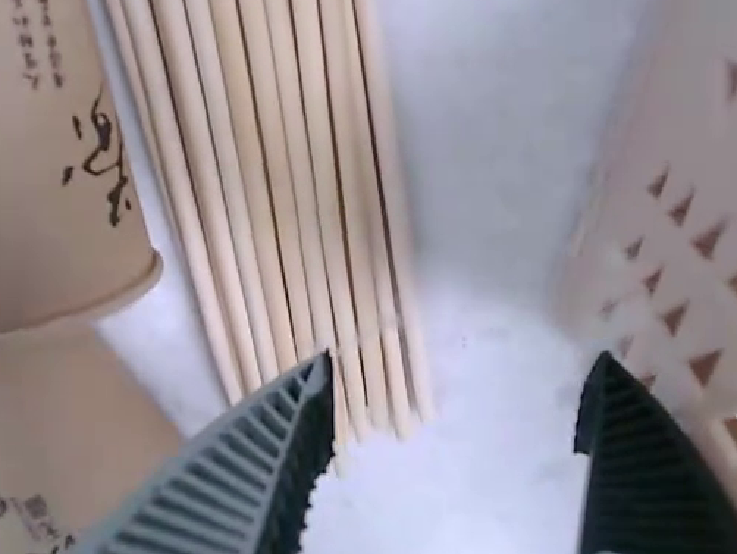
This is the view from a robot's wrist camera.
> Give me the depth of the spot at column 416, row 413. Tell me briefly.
Estimated at 20.5 centimeters.
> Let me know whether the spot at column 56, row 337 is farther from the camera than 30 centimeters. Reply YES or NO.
NO
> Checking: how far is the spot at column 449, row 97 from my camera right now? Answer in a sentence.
The depth is 15.3 centimeters.
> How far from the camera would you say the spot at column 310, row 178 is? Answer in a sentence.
I'd estimate 16.1 centimeters.
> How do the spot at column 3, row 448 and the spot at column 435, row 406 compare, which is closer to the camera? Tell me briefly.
the spot at column 3, row 448
